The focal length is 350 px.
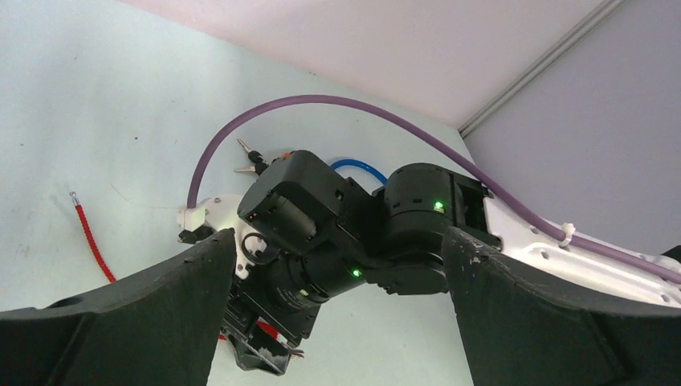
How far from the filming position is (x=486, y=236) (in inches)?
8.62

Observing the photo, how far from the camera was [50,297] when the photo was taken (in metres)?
0.319

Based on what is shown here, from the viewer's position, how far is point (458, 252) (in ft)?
0.412

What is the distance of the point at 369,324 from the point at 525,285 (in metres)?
0.446

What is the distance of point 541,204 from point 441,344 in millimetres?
537

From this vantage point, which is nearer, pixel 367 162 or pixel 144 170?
pixel 144 170

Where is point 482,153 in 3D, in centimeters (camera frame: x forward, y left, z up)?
(105.3, -42.5, 12.0)

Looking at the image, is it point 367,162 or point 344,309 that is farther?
point 367,162

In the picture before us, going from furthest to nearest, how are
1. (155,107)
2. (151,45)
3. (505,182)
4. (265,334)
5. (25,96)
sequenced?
(505,182) → (151,45) → (155,107) → (25,96) → (265,334)

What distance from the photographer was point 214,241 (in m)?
0.125

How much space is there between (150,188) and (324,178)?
296mm

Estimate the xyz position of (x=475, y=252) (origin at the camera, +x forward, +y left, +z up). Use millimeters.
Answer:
(111, -43, -19)

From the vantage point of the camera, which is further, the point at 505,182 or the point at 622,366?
the point at 505,182

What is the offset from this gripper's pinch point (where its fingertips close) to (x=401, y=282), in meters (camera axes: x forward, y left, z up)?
(0.075, -0.039, -0.039)

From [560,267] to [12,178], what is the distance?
1.665 feet

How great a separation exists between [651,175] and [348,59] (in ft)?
2.277

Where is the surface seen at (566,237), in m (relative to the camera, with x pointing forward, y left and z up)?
(0.241, -0.157, -0.031)

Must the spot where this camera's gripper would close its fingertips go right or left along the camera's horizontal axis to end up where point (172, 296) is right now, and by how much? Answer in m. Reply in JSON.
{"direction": "left", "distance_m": 0.045}

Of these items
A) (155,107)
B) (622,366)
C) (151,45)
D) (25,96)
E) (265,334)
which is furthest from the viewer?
(151,45)

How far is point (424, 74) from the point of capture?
87.9cm

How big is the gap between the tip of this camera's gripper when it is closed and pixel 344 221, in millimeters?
85

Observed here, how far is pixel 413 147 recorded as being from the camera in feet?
2.829

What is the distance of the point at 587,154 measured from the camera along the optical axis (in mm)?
821

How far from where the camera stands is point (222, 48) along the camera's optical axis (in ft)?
2.175

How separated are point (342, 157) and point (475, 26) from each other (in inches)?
17.99

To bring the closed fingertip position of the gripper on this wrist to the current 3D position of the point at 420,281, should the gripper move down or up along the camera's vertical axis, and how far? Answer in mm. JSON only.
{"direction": "down", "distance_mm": 37}

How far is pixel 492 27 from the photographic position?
0.810 metres
